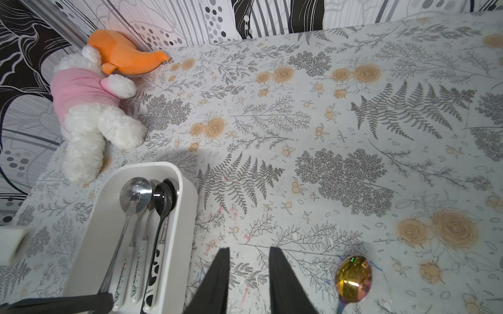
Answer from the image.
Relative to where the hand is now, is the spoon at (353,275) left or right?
The answer is right.
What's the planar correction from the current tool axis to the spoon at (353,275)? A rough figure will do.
You'd move 12 centimetres right and 11 centimetres down.
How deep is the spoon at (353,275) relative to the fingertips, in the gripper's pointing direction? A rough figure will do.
I'd say 6 centimetres.
